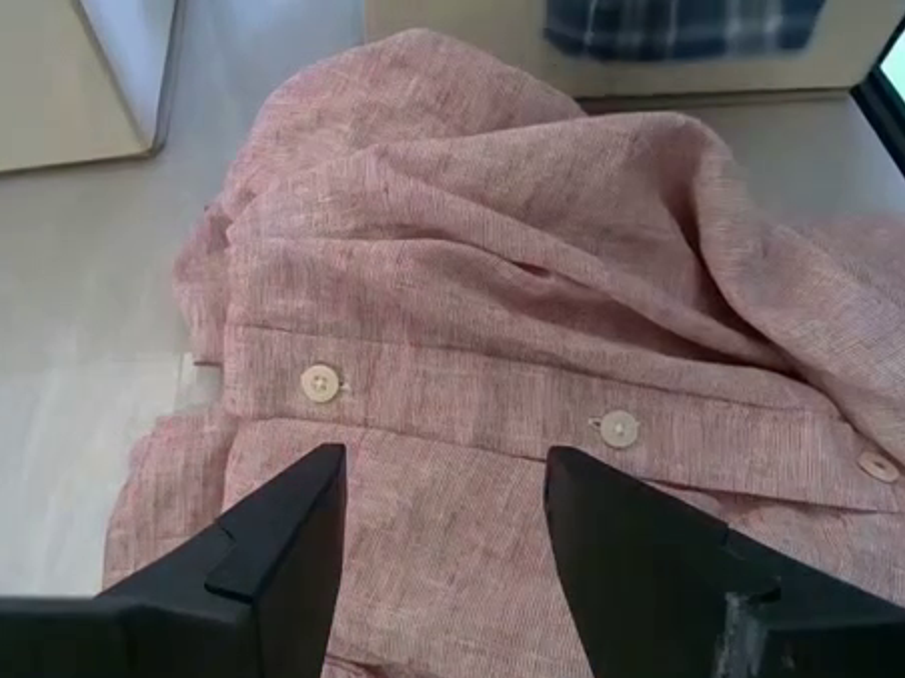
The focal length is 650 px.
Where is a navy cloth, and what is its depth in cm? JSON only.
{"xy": [641, 31], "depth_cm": 35.2}
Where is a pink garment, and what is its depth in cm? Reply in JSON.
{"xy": [469, 243], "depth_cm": 22.5}
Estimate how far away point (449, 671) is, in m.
0.200
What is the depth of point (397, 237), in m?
0.231
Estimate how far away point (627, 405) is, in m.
0.241
